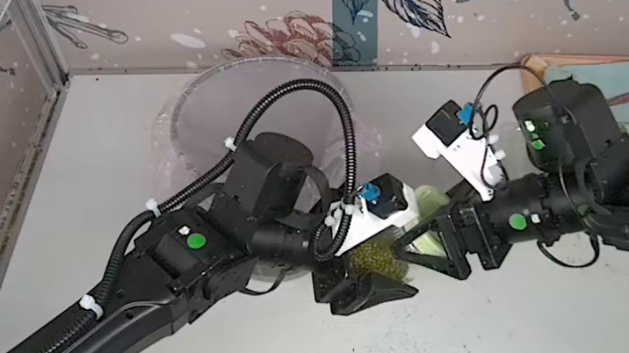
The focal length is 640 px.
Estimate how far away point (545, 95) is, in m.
0.54
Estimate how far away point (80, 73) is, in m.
1.27
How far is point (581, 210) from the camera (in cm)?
53.0
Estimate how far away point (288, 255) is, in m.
0.60
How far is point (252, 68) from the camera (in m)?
0.89
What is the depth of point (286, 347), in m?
0.89
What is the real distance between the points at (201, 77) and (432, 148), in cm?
39.1
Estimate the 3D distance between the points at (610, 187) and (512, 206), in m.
0.09
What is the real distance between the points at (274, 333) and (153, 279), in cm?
44.1
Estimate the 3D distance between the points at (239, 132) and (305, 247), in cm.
13.1
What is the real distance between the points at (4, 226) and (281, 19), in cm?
60.4
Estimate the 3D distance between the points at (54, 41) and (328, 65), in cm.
53.5
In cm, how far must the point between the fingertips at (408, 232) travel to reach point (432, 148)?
10.6
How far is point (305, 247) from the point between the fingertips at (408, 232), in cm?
11.5
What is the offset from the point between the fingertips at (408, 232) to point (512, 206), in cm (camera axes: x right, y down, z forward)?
8.1, -3.8, -9.0
